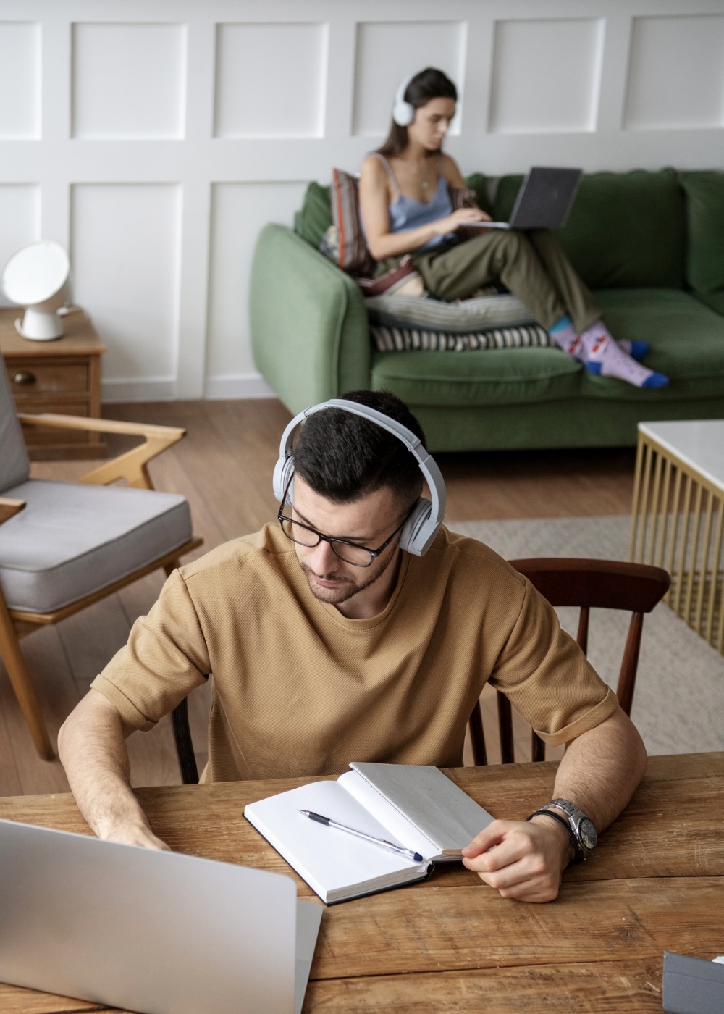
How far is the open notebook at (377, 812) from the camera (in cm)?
127.7
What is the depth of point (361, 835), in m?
1.246
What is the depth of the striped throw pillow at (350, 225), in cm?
414.5
